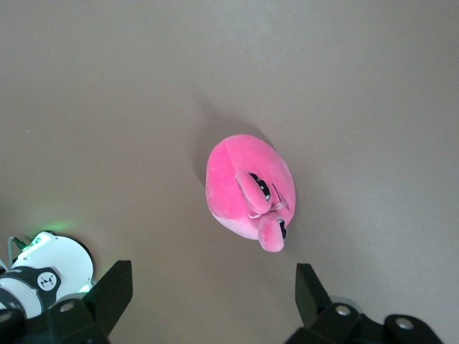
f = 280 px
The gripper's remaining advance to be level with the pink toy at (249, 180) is 0.208 m.
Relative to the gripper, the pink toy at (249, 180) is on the right.
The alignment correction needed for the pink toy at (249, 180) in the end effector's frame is 0.033 m right and 0.036 m up.
